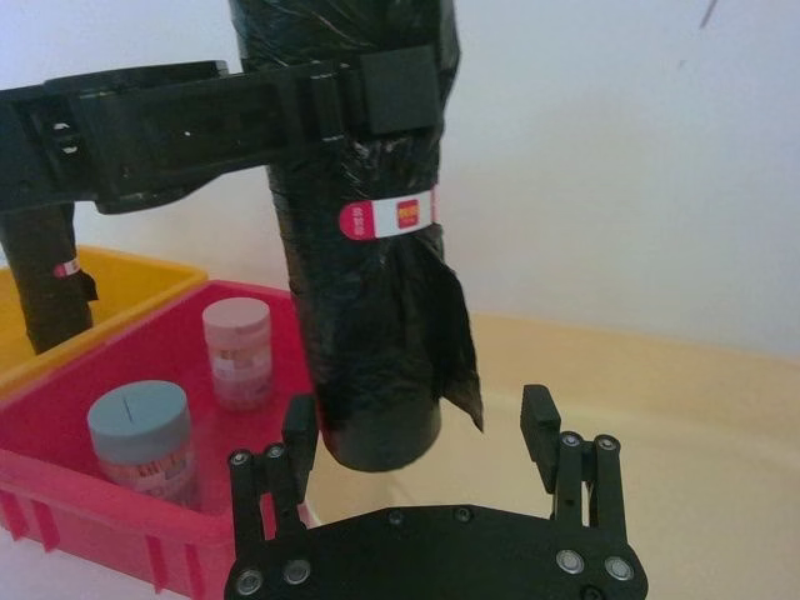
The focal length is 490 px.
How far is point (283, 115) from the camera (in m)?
0.117
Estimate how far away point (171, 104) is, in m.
0.108
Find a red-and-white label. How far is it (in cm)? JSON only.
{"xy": [370, 219], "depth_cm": 13.4}
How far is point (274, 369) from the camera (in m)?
0.448
